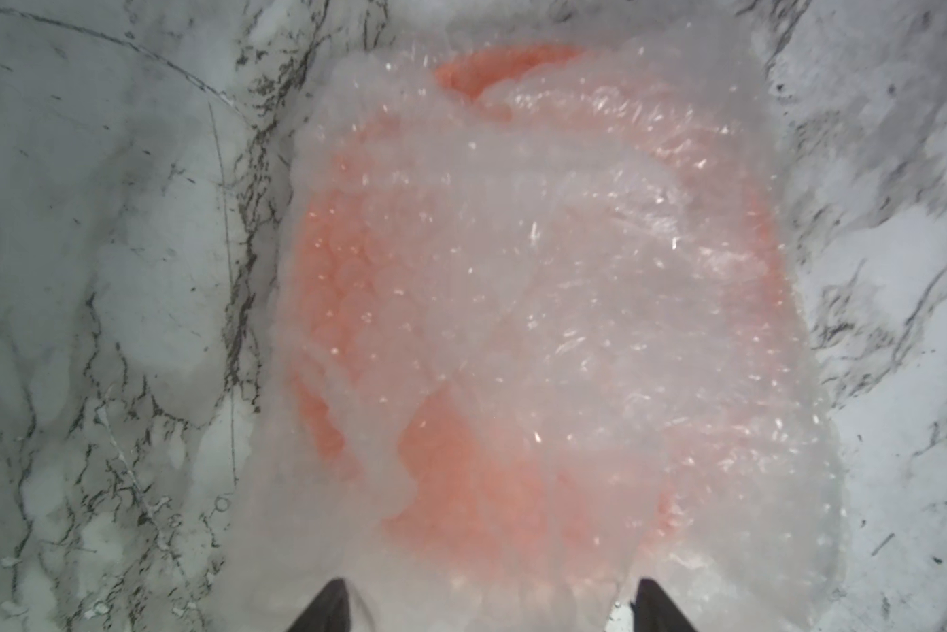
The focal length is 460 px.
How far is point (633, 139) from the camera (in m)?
0.139
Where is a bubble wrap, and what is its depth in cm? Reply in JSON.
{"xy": [465, 187], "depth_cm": 13.8}
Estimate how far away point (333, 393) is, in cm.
15.1
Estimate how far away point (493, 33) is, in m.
0.136
